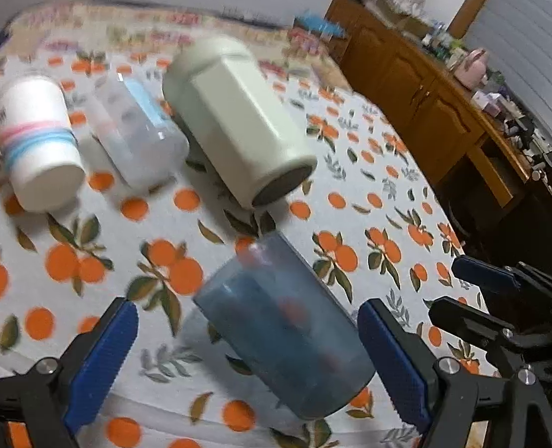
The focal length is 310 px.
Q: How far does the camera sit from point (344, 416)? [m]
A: 0.184 m
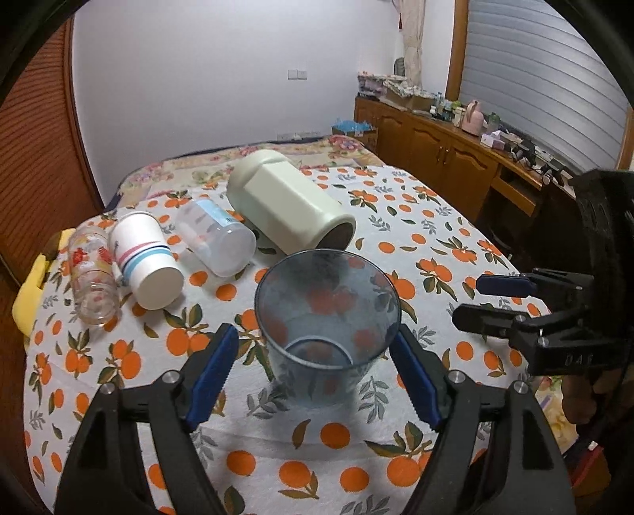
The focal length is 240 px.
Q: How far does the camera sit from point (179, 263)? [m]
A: 0.244 m
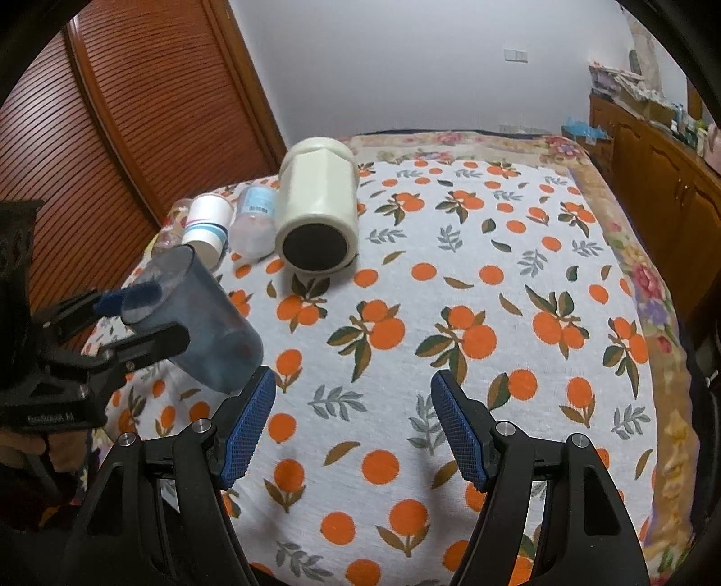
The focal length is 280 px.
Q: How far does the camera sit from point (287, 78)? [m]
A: 1.683 m
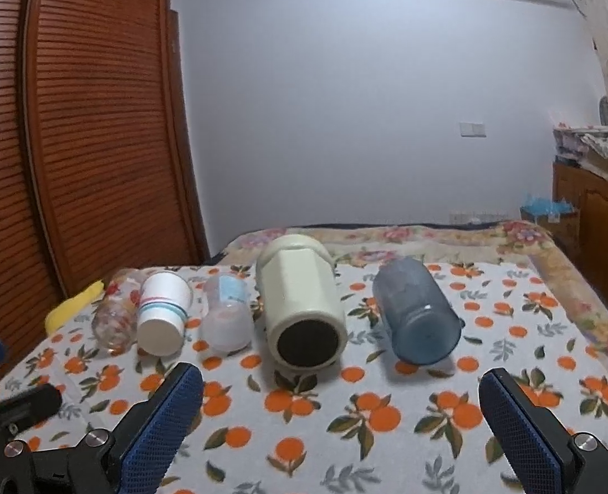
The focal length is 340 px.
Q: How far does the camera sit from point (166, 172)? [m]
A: 1.310 m
